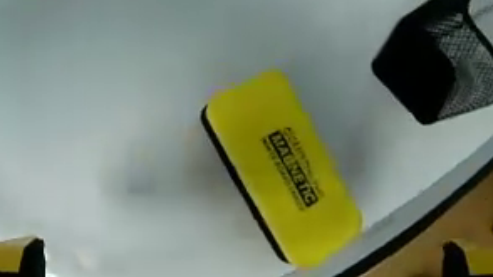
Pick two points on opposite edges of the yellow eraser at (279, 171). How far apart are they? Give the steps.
Real size ≈ 5.4 cm
Opposite edges: (241, 192), (326, 147)
Size in the image = √((326 − 241)² + (192 − 147)²) = 96 px
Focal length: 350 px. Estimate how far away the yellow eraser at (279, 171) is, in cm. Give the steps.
Distance from the camera = focal length × real size ÷ size in the image = 350 × 5.4 ÷ 96 = 19.7 cm
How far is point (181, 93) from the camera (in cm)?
20.7
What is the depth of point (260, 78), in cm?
19.9
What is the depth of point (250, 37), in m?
0.230
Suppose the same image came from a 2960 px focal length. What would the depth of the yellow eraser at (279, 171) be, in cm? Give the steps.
Distance from the camera = focal length × real size ÷ size in the image = 2960 × 5.4 ÷ 96 = 166.5 cm
